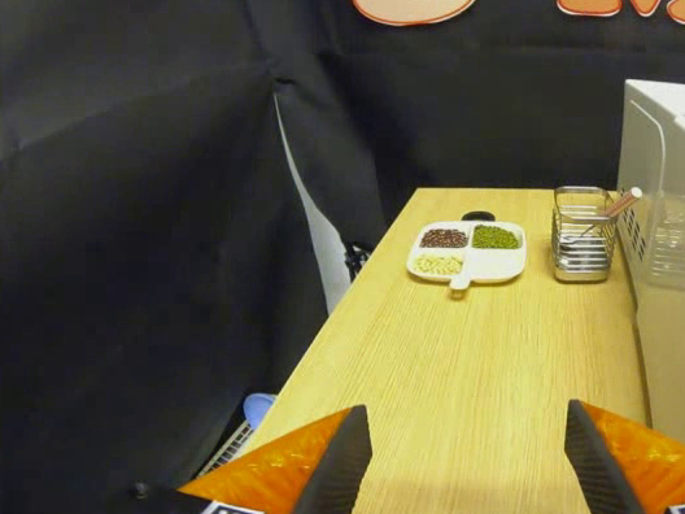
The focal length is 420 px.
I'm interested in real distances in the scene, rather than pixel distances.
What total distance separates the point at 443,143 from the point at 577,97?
1.021 ft

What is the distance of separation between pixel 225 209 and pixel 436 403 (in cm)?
61.7

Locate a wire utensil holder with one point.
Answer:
(585, 234)

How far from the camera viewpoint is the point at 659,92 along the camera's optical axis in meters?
0.35

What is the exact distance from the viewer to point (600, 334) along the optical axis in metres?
0.38

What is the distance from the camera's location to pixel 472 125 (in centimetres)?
78.9

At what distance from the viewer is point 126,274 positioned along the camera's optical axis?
24.42 inches

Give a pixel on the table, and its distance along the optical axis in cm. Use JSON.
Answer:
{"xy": [472, 374], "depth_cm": 38.5}

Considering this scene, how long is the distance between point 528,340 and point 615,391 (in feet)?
0.39

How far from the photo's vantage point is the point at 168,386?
2.347 ft

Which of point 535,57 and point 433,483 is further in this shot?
point 535,57

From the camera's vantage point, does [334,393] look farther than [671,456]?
Yes

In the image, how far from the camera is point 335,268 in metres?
1.18

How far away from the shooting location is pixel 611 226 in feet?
1.41

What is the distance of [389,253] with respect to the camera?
2.060ft

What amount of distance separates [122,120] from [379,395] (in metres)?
0.58

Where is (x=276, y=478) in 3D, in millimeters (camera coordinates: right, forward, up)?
(-23, 100, -69)

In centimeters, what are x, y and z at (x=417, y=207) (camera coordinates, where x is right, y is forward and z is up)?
(14.0, 77.5, 10.8)

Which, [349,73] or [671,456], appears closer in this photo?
[671,456]
